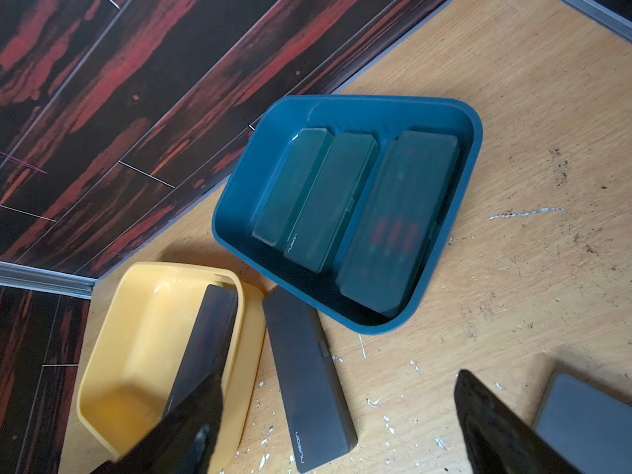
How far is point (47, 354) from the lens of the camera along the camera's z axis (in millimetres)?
679

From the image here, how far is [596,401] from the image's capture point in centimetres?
18.3

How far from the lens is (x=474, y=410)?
83 millimetres

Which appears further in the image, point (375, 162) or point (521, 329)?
point (375, 162)

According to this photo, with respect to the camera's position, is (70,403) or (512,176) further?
(70,403)

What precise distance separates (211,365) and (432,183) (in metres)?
0.382

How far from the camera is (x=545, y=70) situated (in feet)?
0.970

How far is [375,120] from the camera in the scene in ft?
1.168

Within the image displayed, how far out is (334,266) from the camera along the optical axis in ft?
1.152

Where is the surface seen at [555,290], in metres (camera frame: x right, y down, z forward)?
(0.223, 0.046, 0.232)

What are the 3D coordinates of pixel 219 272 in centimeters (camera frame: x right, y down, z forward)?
(-13.7, 4.8, 39.3)

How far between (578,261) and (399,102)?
234 millimetres

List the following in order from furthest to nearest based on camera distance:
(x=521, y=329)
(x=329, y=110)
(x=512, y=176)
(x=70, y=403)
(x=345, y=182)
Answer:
(x=70, y=403)
(x=329, y=110)
(x=345, y=182)
(x=512, y=176)
(x=521, y=329)

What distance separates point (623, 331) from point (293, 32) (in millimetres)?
520

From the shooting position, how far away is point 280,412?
34.8 centimetres

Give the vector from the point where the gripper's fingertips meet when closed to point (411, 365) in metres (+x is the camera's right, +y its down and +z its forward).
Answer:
(0.093, 0.079, 0.186)

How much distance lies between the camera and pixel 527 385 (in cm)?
22.4

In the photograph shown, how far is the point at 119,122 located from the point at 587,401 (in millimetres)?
671

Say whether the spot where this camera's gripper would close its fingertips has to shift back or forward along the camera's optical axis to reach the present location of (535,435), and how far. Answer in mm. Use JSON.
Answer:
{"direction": "back", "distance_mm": 28}

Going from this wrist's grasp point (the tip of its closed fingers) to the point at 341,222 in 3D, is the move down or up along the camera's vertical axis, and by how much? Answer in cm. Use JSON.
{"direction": "up", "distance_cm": 6.8}

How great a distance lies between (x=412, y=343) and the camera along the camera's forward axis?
286mm

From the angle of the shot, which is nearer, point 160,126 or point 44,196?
point 160,126

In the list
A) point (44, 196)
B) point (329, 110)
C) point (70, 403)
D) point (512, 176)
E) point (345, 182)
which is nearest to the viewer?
point (512, 176)

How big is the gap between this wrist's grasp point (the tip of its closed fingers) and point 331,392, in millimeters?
226

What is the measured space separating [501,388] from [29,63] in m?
0.670

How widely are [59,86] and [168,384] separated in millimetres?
460

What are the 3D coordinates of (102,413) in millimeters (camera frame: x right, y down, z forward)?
(-352, 273, 464)
